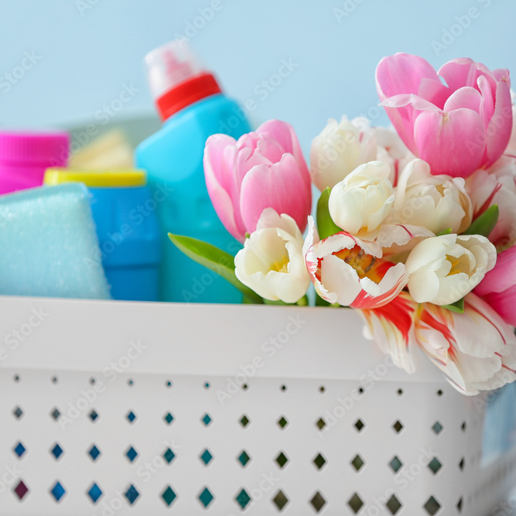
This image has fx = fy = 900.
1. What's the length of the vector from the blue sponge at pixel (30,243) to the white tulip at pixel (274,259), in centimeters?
16.5
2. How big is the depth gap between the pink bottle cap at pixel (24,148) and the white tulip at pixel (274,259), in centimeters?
17.5
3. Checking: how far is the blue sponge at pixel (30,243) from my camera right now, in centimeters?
52.1
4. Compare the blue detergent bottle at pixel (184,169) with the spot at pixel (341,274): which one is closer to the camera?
spot at pixel (341,274)
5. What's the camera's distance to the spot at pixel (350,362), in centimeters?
48.2
